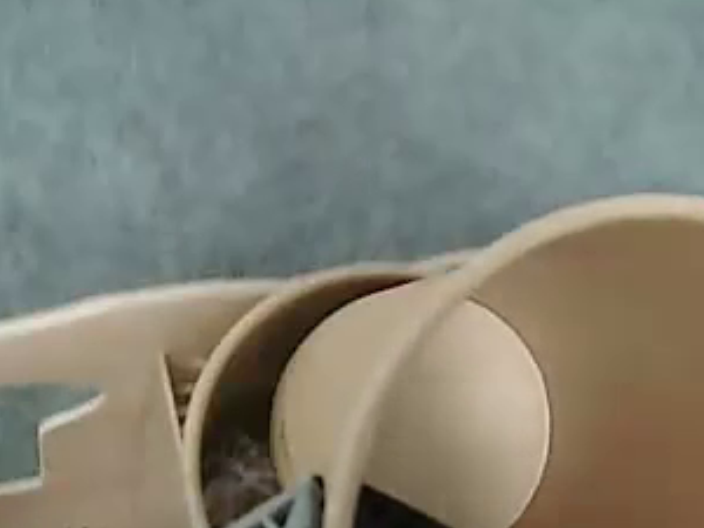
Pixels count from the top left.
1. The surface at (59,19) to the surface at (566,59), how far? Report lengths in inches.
It comes to 7 in.
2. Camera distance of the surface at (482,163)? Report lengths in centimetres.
37 cm.
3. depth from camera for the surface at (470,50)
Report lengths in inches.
Depth: 15 in.
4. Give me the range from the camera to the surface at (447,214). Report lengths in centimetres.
It's about 37 cm away.
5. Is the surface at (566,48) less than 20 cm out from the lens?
no
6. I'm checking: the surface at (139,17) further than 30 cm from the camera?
yes
